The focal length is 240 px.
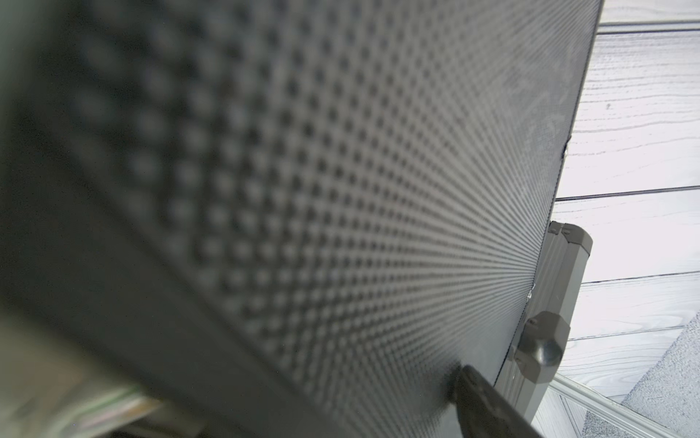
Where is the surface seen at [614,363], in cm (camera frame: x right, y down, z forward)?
(55.8, 27.9, 52.2)

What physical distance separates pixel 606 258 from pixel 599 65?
28.9 cm

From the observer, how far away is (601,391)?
583mm

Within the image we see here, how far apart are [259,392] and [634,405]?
2.717 ft

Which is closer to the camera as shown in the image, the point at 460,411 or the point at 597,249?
the point at 460,411

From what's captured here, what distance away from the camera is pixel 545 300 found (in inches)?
9.91

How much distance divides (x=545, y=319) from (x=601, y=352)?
476mm

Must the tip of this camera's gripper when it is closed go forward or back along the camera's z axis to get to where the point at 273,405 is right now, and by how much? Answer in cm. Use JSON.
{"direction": "back", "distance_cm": 5.3}

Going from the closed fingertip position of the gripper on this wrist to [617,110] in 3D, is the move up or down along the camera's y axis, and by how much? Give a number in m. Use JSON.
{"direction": "up", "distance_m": 0.184}

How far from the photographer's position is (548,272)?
0.903 ft

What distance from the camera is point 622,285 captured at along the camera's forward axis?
16.61 inches

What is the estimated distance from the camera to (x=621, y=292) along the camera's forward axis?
0.429m

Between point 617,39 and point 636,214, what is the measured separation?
232mm

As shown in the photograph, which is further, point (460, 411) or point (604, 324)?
point (604, 324)

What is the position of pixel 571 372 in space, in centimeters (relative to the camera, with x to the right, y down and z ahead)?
(52.2, 33.2, 58.6)

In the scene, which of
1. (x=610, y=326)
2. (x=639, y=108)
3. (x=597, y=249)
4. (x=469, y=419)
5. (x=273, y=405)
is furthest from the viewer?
(x=610, y=326)

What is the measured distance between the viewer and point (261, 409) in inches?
1.63

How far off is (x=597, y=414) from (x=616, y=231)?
0.414m

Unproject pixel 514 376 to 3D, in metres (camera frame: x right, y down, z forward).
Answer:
(0.158, 0.141, 0.242)

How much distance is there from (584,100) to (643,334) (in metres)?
0.443

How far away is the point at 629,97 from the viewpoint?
0.293 metres

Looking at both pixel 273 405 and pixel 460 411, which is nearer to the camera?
pixel 273 405

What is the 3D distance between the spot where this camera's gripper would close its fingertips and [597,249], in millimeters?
508

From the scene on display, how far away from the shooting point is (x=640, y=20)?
0.258 metres

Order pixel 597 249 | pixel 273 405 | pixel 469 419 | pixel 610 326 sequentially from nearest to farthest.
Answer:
1. pixel 273 405
2. pixel 469 419
3. pixel 597 249
4. pixel 610 326

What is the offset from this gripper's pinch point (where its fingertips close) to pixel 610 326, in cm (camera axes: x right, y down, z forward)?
(49.9, 13.4, 38.0)

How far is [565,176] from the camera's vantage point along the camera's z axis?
36.8 cm
